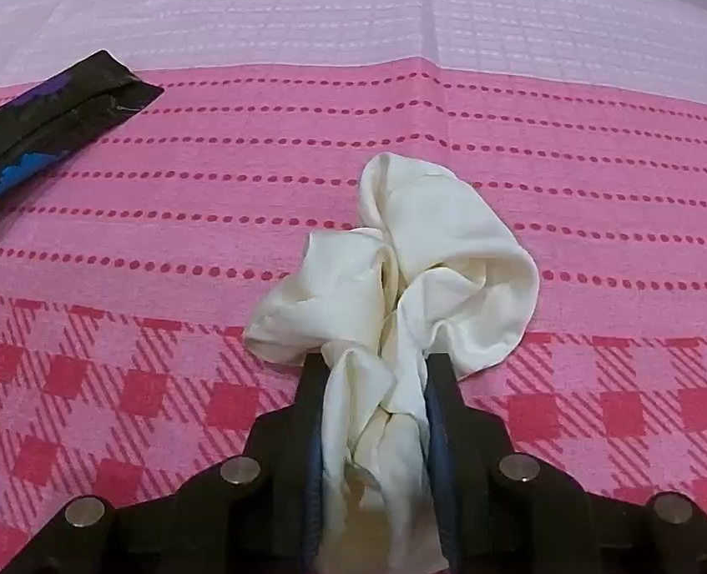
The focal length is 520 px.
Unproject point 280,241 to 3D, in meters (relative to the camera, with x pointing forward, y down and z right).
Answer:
(0.158, -0.014, -0.023)

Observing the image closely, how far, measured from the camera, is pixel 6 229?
0.164m

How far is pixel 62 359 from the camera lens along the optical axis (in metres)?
0.135

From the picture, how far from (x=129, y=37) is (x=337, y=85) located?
0.439ft

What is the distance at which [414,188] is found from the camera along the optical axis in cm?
12.8

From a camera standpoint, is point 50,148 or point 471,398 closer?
point 471,398

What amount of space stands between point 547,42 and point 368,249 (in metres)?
0.182

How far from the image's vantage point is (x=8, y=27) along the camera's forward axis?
0.276 m

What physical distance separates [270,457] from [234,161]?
0.123 meters

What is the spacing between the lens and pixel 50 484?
11.3 cm

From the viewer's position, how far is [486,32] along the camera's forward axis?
23.0 centimetres

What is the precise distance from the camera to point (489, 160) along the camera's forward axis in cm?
17.6

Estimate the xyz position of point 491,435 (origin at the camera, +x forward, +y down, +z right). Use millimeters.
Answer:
(90, 28, 25)

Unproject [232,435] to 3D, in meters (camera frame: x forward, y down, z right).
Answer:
(0.123, 0.038, -0.030)

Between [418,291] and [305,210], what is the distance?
6.2 cm

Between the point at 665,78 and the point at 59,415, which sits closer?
the point at 59,415

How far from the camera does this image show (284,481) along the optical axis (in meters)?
0.081

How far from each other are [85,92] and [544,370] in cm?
20.6

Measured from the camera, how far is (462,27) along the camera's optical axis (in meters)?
0.232

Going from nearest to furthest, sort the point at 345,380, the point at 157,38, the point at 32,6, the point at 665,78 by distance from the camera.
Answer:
the point at 345,380, the point at 665,78, the point at 157,38, the point at 32,6

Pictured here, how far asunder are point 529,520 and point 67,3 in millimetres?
394

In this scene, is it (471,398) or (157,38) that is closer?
(471,398)

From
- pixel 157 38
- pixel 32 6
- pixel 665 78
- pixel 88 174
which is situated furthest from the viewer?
pixel 32 6
